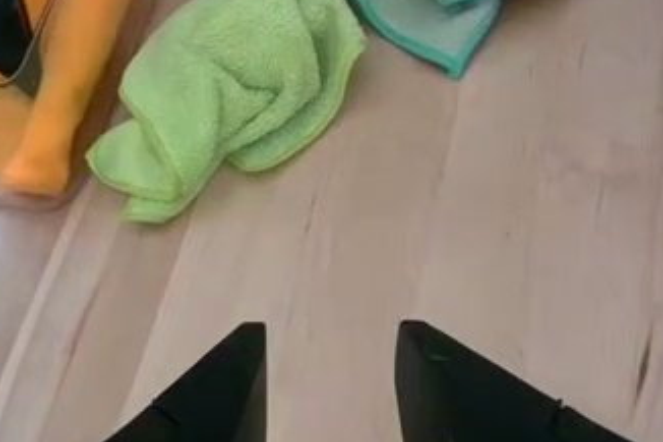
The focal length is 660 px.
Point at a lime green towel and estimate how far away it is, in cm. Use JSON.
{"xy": [236, 74], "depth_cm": 37.7}
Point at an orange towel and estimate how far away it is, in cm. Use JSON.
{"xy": [80, 37], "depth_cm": 44.7}
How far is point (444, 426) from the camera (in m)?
0.086
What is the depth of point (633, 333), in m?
0.278
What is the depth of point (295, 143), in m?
0.380
